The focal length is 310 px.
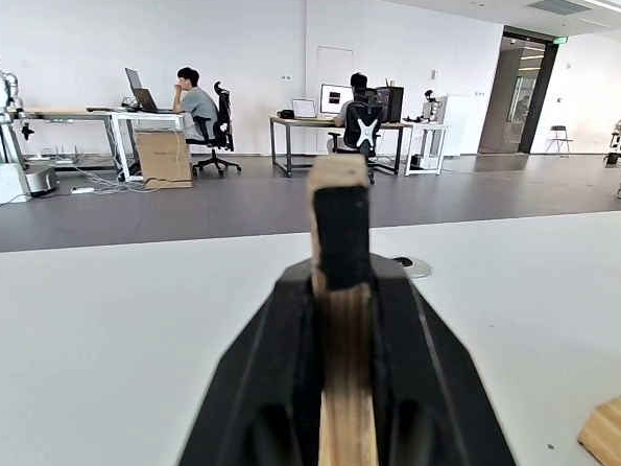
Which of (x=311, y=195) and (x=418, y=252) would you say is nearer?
(x=311, y=195)

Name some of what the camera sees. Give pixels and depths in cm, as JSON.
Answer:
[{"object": "crossbar", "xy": [348, 413], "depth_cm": 7.9}]

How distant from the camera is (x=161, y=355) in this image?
0.851 feet

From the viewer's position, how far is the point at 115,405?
0.215 meters

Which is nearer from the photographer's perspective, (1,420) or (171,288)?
(1,420)

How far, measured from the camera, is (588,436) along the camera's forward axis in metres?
0.174

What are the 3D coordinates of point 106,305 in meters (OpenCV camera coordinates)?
(-0.202, 0.073, 0.322)

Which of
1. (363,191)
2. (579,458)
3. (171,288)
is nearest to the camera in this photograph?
(363,191)

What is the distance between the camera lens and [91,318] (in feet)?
0.998

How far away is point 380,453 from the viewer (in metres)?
0.060

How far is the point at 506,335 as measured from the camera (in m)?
0.278

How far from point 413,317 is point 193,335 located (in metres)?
0.263

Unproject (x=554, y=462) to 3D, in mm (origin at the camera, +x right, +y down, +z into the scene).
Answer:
(142, 134, 168)

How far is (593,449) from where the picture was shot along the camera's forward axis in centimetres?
17.1

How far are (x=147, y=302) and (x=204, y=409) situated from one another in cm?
31.0

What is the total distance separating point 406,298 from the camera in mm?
68

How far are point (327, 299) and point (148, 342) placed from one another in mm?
260
